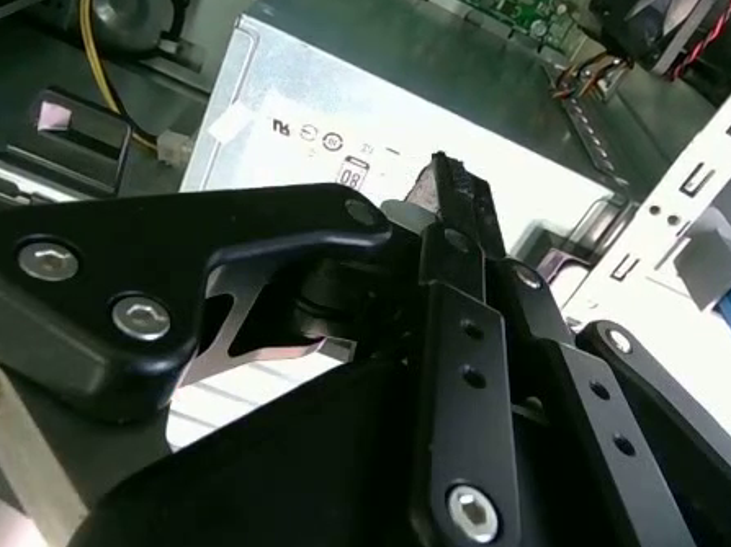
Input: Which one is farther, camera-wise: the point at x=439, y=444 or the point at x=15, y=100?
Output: The point at x=15, y=100
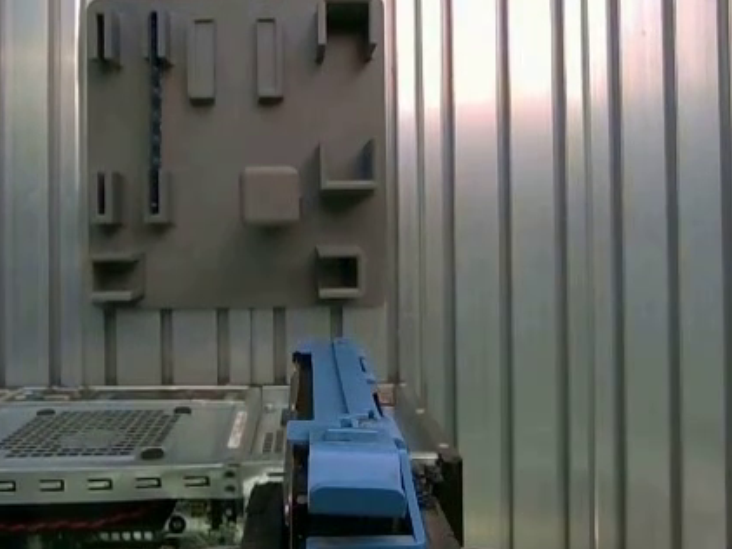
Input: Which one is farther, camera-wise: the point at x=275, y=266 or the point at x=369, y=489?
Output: The point at x=275, y=266
